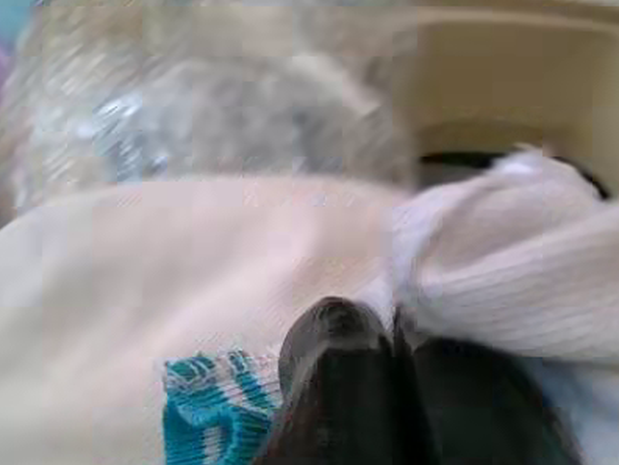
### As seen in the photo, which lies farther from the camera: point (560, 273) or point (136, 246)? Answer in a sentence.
Point (136, 246) is more distant.

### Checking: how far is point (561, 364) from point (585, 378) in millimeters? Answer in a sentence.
The distance is about 3 mm.

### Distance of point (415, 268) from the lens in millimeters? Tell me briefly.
Approximately 67 mm.

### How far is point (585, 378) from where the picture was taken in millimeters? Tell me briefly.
64 mm from the camera.

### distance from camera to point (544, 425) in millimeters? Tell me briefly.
Maybe 59 mm.

